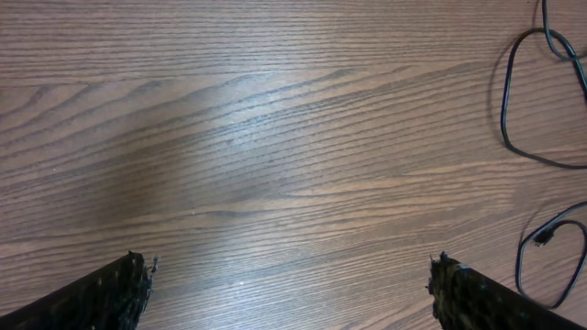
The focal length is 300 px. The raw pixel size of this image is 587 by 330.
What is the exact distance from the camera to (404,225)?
0.35 meters

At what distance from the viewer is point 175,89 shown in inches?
10.44

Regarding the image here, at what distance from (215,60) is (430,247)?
0.32 m

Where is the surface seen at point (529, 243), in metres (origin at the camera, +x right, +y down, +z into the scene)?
(0.325, 0.108, 0.408)

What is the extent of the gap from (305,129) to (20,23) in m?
0.25

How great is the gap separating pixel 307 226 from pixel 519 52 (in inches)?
13.47

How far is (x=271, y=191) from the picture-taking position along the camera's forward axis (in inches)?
11.77

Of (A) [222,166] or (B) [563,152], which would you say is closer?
(A) [222,166]

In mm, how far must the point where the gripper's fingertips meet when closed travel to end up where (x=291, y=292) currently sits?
244

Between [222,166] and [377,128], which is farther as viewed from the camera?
[377,128]

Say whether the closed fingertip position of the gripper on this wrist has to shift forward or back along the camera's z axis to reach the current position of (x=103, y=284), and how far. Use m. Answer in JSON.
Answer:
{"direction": "back", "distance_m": 0.020}

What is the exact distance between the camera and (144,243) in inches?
10.67

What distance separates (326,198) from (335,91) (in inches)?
4.41

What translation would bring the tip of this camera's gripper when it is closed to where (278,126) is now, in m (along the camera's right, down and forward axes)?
(-0.015, -0.072, 0.199)

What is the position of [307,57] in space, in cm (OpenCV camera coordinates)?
(1.3, -10.7, 29.5)

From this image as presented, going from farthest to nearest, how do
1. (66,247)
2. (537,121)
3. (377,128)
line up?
(537,121)
(377,128)
(66,247)

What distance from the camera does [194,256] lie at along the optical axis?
285mm

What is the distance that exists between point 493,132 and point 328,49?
23.9cm

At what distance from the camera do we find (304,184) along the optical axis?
1.011 ft

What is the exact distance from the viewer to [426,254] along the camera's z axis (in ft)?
1.18

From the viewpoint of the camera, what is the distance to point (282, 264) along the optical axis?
12.23 inches

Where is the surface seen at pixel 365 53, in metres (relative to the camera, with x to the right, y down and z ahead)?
(0.074, -0.118, 0.312)

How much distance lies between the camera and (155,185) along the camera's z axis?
0.27 metres

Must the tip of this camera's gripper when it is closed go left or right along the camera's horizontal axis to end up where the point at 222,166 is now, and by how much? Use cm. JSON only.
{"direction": "left", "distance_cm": 6.8}

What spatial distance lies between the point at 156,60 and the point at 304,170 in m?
0.17

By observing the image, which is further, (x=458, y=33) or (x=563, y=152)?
(x=563, y=152)

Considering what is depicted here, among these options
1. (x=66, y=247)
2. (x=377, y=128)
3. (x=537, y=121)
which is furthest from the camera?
(x=537, y=121)
